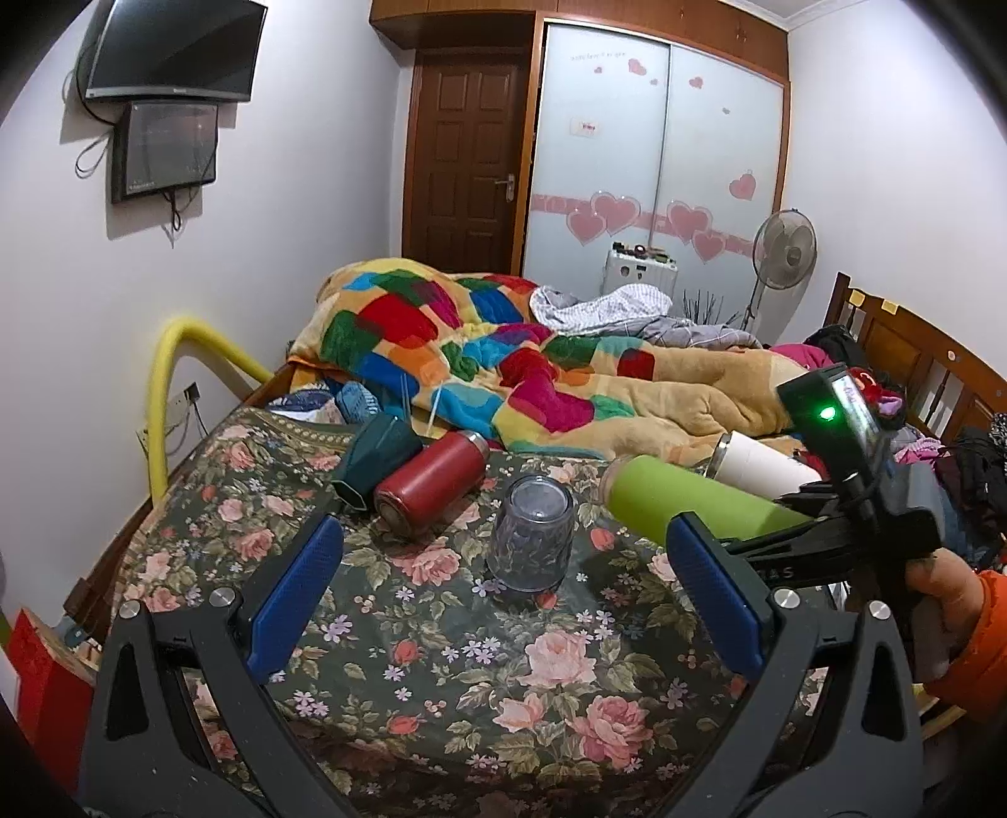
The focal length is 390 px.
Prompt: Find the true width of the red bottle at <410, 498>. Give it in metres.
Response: That'd be about 0.055 m.

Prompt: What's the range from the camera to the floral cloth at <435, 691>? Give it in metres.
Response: The floral cloth at <435, 691> sits about 0.224 m away.

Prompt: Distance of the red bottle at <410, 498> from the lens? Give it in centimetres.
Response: 32.2 cm.

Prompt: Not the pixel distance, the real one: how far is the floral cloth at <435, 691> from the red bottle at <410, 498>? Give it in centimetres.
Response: The distance is about 16.5 cm.

